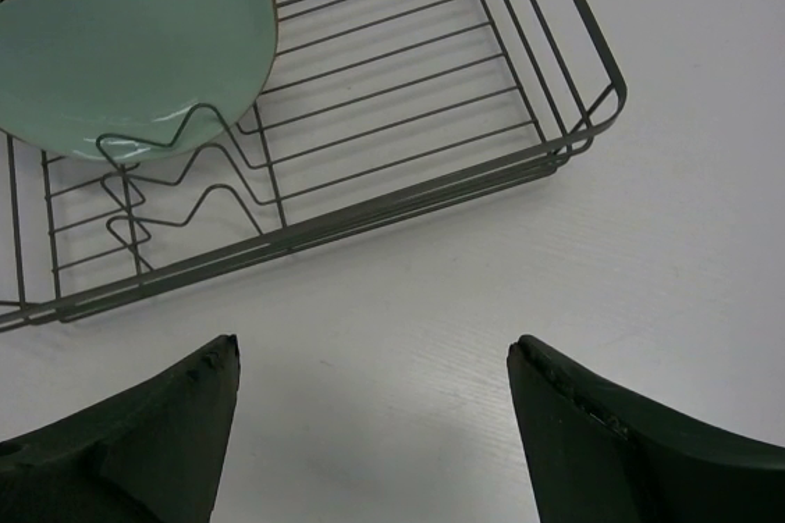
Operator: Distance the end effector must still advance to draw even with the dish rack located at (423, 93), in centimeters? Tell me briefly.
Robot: Approx. 28.9 cm.
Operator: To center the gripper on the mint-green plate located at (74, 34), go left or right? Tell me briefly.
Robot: Looks like left.
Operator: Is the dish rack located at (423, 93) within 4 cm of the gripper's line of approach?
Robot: no
